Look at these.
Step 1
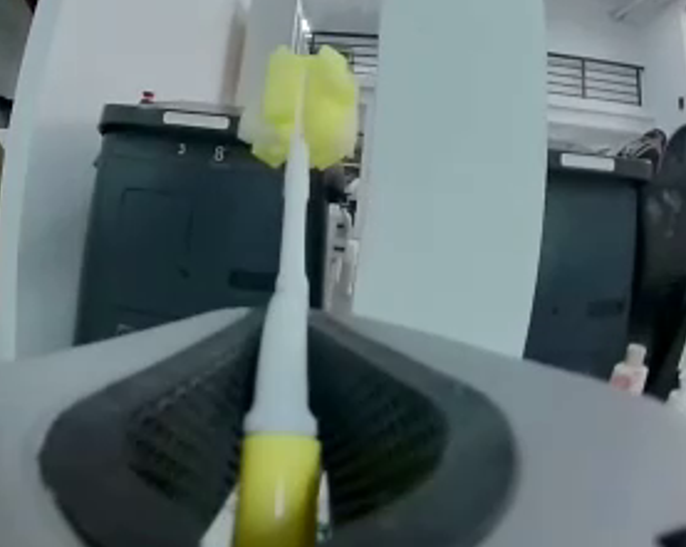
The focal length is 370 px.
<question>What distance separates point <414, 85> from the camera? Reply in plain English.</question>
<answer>387 millimetres or so.</answer>
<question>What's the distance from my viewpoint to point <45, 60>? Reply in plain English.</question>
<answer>604 millimetres.</answer>
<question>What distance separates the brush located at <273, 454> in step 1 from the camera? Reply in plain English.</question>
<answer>Close to 99 millimetres.</answer>
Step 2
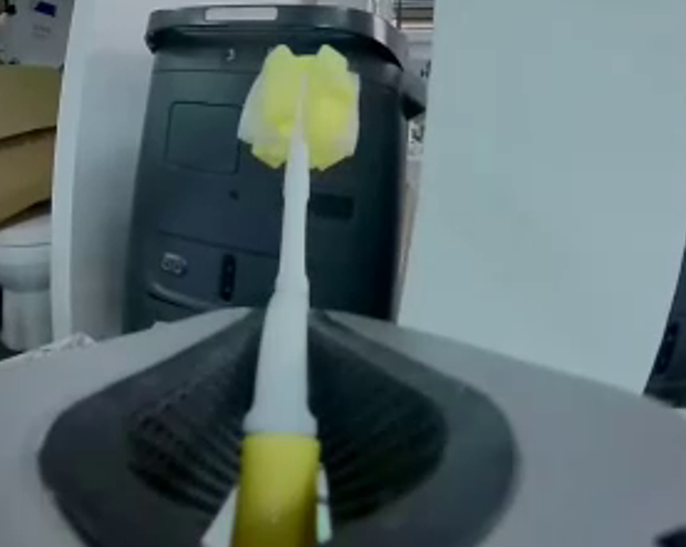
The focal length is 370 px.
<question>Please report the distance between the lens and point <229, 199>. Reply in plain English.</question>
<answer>Somewhere near 626 millimetres.</answer>
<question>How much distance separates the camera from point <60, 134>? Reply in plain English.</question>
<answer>That's 691 millimetres.</answer>
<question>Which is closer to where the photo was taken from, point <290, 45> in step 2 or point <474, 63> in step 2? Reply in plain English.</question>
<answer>Point <474, 63> in step 2 is nearer.</answer>
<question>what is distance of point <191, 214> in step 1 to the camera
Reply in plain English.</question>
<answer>Roughly 700 millimetres.</answer>
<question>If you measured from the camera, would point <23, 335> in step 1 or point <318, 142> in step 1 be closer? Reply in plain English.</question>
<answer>That would be point <318, 142> in step 1.</answer>
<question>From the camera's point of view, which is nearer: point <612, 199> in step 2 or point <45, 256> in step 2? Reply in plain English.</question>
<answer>I'd say point <612, 199> in step 2.</answer>
